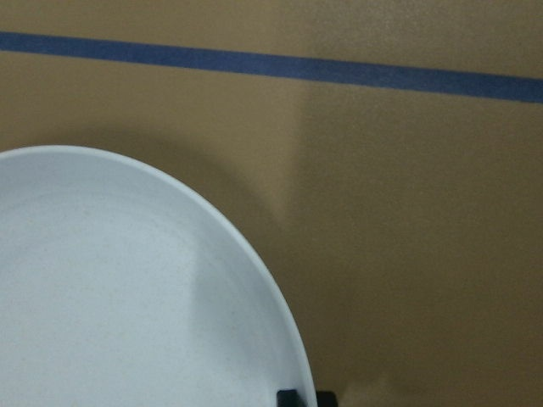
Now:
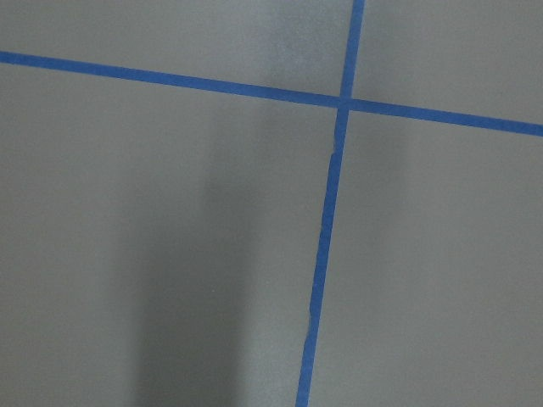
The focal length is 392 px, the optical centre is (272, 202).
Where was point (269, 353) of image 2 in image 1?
out of view
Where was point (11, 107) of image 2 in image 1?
out of view
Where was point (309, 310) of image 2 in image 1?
out of view
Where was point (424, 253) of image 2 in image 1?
out of view
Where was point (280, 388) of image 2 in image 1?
out of view
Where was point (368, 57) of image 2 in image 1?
out of view
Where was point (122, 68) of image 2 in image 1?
[177, 47]
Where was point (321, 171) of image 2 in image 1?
out of view
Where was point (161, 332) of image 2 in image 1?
out of view
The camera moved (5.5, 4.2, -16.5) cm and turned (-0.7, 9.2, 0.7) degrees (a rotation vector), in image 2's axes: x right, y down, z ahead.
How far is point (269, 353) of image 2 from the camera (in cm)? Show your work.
In image 1: out of view, so can't triangulate
Estimated depth ≈ 32.9 cm
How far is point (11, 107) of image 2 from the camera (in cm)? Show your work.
In image 1: out of view, so can't triangulate
Estimated depth ≈ 33.6 cm
